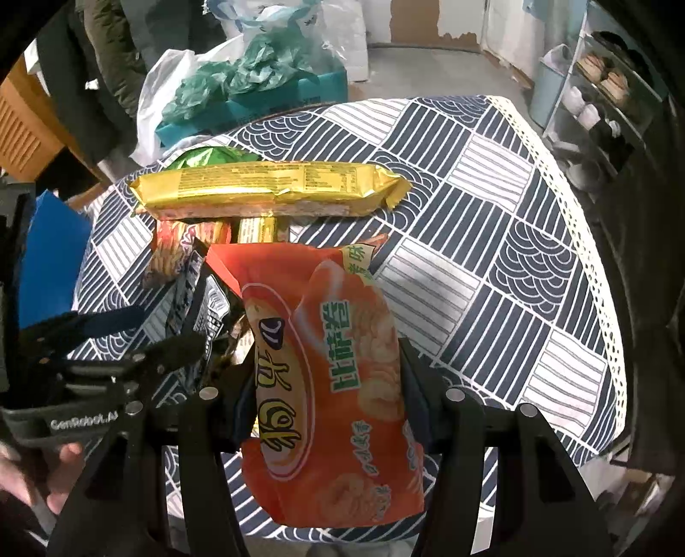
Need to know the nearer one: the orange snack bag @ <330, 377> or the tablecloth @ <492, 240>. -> Comparing the orange snack bag @ <330, 377> with the tablecloth @ <492, 240>, the nearer to the camera is the orange snack bag.
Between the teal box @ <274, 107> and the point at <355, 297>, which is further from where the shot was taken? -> Of the point at <355, 297> and the teal box @ <274, 107>, the one with the larger depth is the teal box @ <274, 107>.
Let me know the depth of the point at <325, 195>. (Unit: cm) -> The point at <325, 195> has a depth from the camera of 17.6 centimeters.
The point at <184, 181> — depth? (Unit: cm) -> The distance between the lens and the point at <184, 181> is 16.5 centimeters.
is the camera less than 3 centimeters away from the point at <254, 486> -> No.
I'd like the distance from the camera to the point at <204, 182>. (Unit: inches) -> The point at <204, 182> has a depth from the camera of 6.6 inches.
